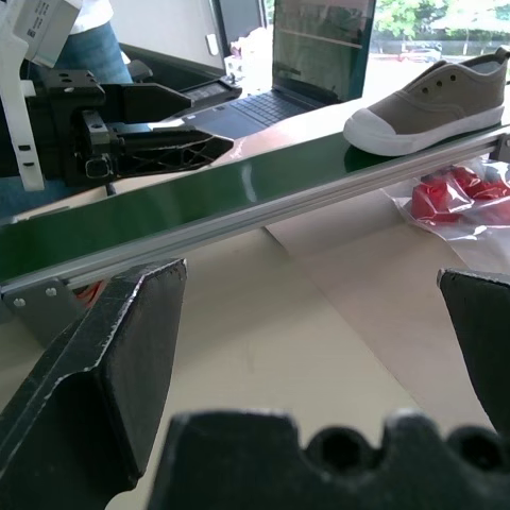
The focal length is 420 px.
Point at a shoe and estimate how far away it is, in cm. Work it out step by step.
Position in the image: (453, 100)
Edge pixels: (344, 135), (505, 80)
Size in pixels = √((505 − 344)² + (135 − 80)²) = 170 px
Actual size ≈ 15.2 cm
Distance from the camera = focal length × actual size ÷ size in pixels = 420 × 15.2 ÷ 170 = 37.6 cm
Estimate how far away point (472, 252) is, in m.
0.352
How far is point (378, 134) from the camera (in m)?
0.367
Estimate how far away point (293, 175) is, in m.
0.368
